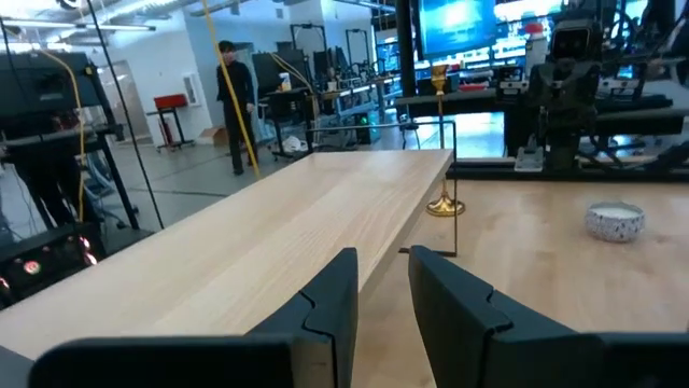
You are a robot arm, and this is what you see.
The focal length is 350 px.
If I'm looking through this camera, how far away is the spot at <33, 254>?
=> 72.1 in
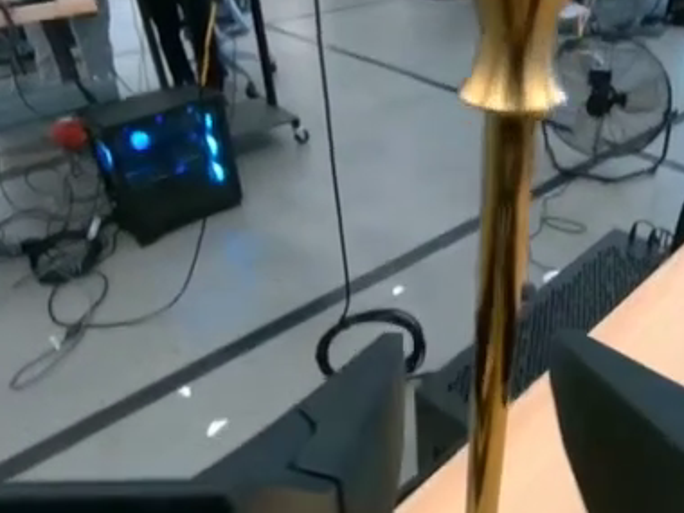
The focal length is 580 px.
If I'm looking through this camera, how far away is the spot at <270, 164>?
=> 114.7 in
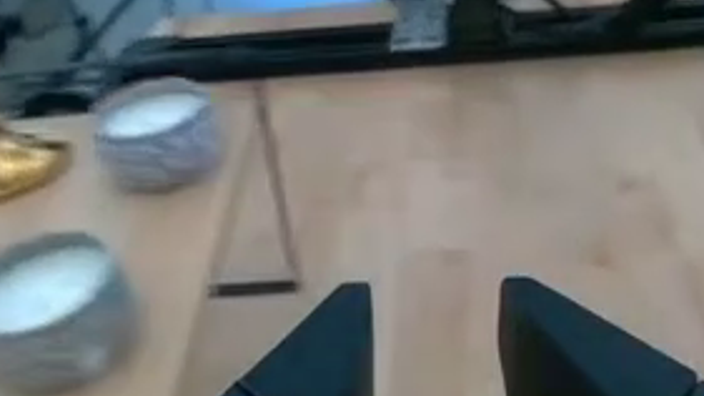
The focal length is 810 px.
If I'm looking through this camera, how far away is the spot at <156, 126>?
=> 15.2 in
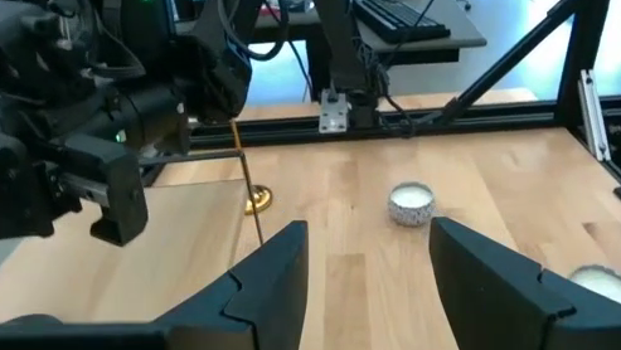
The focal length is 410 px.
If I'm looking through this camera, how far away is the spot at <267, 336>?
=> 2.6 in
